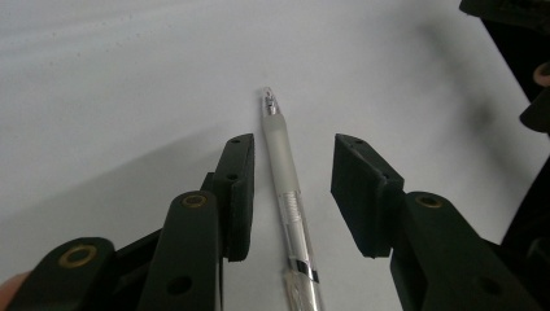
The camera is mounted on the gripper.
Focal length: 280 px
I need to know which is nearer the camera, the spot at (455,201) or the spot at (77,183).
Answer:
The spot at (77,183).
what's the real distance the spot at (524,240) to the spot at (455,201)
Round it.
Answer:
0.10 meters.
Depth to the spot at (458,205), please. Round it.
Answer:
0.21 meters.
